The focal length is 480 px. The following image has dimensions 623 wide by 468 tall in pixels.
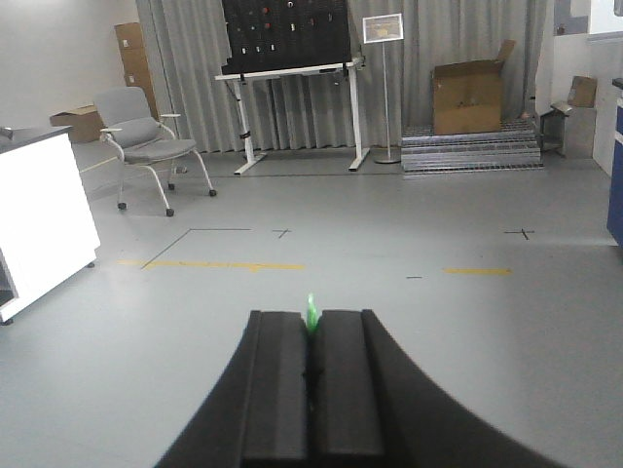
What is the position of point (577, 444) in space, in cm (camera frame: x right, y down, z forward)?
(68.4, 57.5, 123.8)

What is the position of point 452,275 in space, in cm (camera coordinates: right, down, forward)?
(62.6, 24.8, 212.7)

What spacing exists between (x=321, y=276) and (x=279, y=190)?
57.19 inches

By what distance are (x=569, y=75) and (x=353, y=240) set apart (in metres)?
2.472

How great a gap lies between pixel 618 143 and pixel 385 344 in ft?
7.732

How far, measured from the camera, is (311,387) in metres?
0.093

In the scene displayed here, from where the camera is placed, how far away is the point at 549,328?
1.695 metres

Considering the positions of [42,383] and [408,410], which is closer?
[408,410]

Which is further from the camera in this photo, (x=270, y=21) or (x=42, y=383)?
(x=270, y=21)

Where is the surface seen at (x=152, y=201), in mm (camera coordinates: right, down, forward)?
(-1223, -138, 3745)

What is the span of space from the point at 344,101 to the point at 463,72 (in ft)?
3.877

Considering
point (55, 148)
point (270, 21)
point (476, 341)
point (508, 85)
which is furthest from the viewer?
point (508, 85)

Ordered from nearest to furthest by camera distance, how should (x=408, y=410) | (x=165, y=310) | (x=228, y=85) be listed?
1. (x=408, y=410)
2. (x=165, y=310)
3. (x=228, y=85)

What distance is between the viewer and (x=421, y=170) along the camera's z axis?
3.619m

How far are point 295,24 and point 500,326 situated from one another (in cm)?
274.0

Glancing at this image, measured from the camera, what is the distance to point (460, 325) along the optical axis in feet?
5.824

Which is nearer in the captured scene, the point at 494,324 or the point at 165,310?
the point at 494,324

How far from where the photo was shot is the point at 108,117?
11.159 feet

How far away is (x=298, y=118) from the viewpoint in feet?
14.946

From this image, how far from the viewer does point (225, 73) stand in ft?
12.845

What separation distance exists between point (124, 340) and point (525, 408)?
1.475m

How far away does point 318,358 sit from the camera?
0.099m

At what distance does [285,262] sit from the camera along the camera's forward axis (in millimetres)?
2443
